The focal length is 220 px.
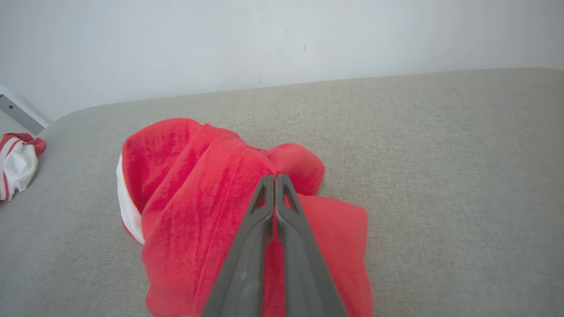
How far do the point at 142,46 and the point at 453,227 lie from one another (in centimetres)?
65.1

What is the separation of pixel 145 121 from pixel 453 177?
0.42m

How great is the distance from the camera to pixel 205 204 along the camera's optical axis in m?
0.12

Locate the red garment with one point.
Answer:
(185, 198)

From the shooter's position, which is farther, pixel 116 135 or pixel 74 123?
pixel 74 123

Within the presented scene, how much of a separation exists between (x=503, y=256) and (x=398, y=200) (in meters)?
0.08

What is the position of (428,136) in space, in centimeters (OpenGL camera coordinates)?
(15.3, 2.2, -22.1)

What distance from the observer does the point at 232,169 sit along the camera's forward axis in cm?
11.6

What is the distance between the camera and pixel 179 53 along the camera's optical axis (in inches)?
19.72

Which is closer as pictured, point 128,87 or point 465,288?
point 465,288

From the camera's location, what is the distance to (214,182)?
117 millimetres

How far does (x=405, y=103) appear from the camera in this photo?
0.26 m

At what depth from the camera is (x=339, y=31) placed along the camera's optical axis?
40.8 centimetres

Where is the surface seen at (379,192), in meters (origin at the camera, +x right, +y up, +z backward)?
(0.087, -0.031, -0.190)

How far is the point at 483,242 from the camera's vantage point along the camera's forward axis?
15.1 cm

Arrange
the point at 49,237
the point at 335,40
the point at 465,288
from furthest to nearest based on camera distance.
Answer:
the point at 335,40, the point at 49,237, the point at 465,288

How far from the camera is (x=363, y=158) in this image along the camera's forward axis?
0.710 feet

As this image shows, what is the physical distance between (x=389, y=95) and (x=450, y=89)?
3.05 inches
